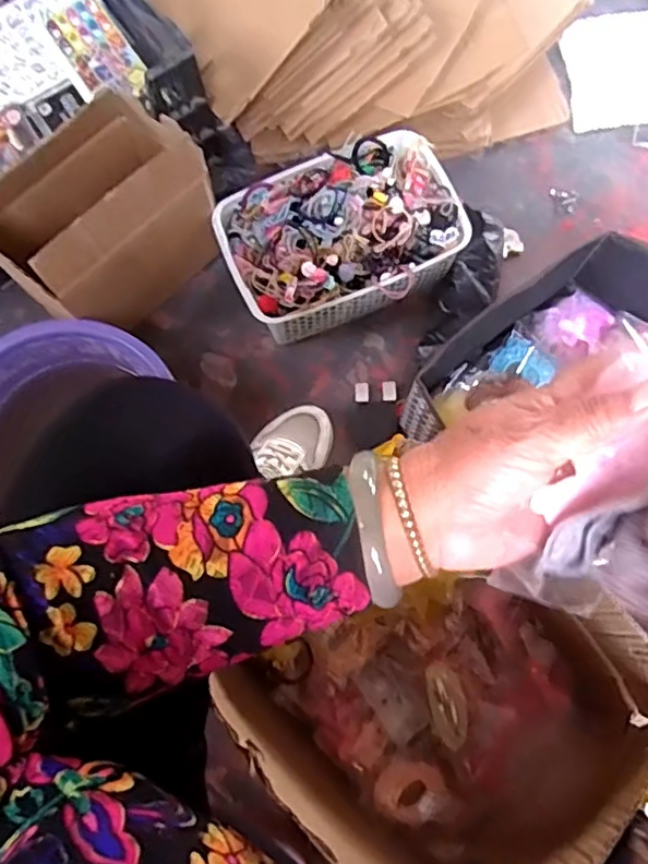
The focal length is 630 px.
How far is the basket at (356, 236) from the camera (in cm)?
81.9
